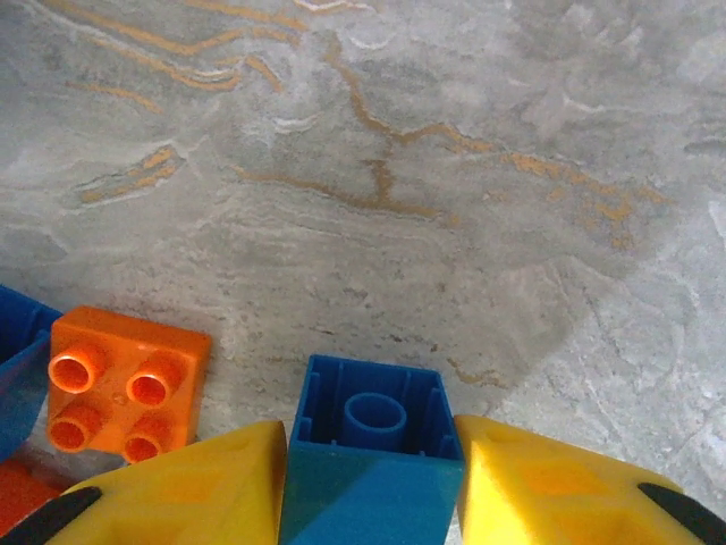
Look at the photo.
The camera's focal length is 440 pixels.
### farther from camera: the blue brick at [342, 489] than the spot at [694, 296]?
no

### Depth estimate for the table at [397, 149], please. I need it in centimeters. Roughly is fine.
9 cm

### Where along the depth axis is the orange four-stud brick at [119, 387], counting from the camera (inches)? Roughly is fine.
4 in

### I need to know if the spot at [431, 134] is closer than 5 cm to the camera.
no

